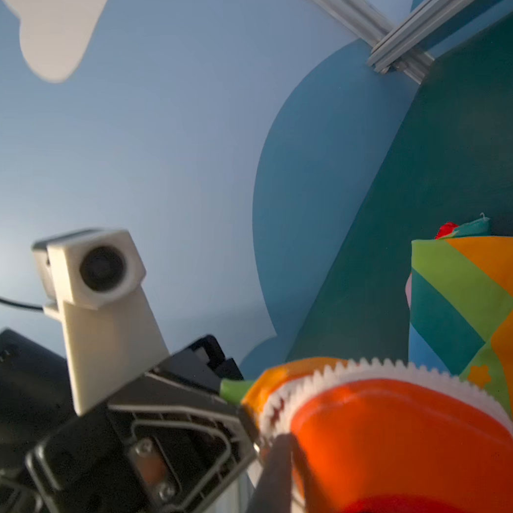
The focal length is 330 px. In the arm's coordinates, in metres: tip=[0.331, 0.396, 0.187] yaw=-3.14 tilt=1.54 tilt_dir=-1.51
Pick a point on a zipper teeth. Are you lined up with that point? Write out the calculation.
Zipper teeth: at (349, 372)
Where the gripper would land if lowered vertically: (300, 456)
Error right in the image: about 0.024 m
Error up in the image: about 0.011 m
Image right, in the arm's axes = (cos(yaw), sin(yaw)) = (cos(-3.14), sin(-3.14)) = (-1.000, -0.002)
Image up, in the arm's axes = (-sin(yaw), cos(yaw)) = (0.002, -1.000)
Move = error right * image right + error up * image up = 0.024 * (-1.000, -0.002) + 0.011 * (0.002, -1.000) = (-0.024, -0.011) m
New position = tip + move = (0.331, 0.396) + (-0.024, -0.011) = (0.307, 0.385) m
Length of the move = sqrt((-0.024)^2 + (-0.011)^2) = 0.026 m
Lined up (within 0.02 m)? 0.026 >= 0.02, so no
